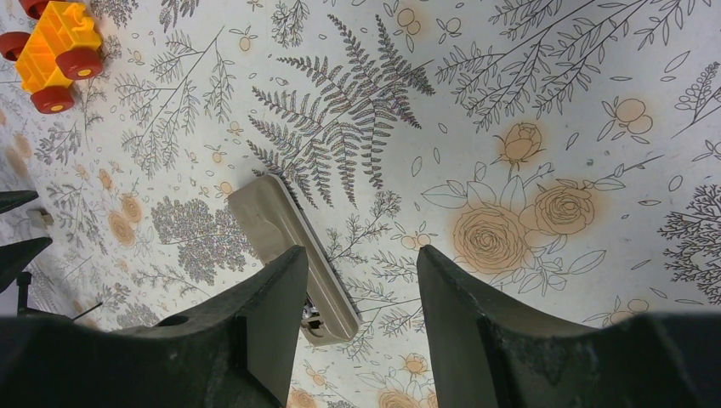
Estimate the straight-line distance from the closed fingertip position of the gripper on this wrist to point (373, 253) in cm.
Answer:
9.6

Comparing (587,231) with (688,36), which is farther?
(587,231)

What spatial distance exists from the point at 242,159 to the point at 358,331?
154mm

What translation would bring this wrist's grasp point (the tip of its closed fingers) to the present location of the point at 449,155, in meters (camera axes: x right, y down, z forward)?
(0.047, -0.046, 0.048)

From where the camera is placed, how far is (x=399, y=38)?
0.186m

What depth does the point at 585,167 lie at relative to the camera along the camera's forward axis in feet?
0.561

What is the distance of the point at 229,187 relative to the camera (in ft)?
0.929

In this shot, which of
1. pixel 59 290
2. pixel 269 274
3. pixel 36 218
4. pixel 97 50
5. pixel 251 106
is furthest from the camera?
pixel 59 290

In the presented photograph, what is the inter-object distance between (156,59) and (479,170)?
24.1 cm

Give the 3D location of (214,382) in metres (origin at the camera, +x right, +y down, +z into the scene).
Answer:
(-0.025, 0.029, 0.060)

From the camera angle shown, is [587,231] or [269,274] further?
[587,231]

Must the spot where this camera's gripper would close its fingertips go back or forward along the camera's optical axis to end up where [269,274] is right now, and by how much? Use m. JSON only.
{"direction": "back", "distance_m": 0.041}

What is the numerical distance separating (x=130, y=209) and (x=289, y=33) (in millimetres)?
258

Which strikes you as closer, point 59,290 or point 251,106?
point 251,106

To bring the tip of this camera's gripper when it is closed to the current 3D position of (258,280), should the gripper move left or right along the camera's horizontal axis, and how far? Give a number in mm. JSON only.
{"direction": "left", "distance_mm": 29}

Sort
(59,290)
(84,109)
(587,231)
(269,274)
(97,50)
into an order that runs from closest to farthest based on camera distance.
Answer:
1. (269,274)
2. (587,231)
3. (97,50)
4. (84,109)
5. (59,290)

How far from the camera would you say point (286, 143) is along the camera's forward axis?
0.243 metres

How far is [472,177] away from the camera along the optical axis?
0.196m

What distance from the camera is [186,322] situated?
73mm

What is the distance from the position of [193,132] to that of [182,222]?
0.092m

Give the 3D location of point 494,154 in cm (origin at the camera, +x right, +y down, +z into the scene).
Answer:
(6.6, -2.7, 18.7)

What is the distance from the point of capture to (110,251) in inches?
16.15

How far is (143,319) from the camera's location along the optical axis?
1.432 ft

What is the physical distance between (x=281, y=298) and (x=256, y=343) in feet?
0.074

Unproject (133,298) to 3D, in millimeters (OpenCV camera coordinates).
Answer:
(-271, 106, 428)

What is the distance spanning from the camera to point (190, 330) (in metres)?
0.066

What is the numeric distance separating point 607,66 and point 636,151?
3.9 centimetres
